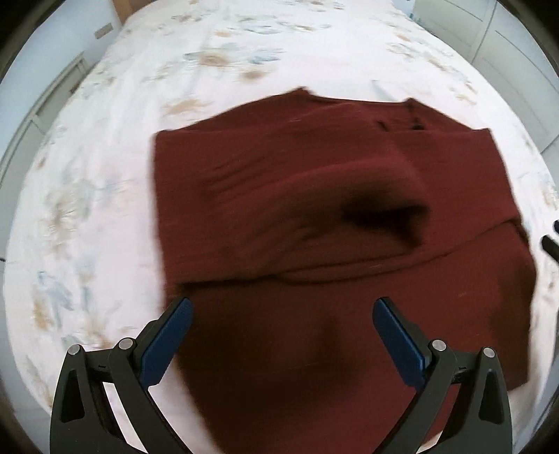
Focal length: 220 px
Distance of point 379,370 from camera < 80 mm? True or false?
False.
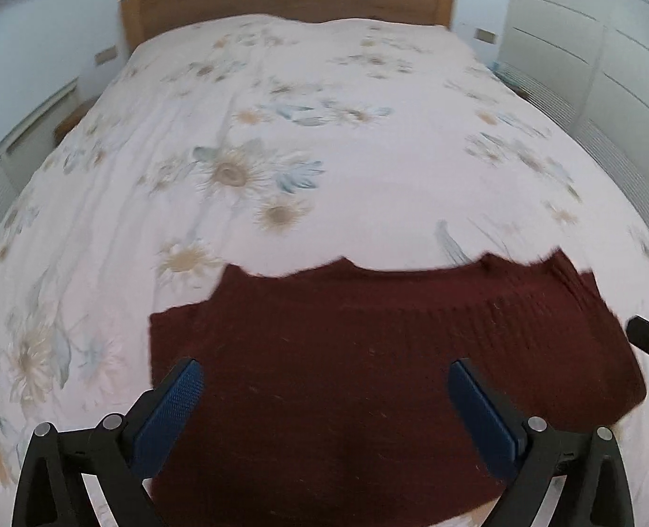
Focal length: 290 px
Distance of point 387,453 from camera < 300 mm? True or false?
True.
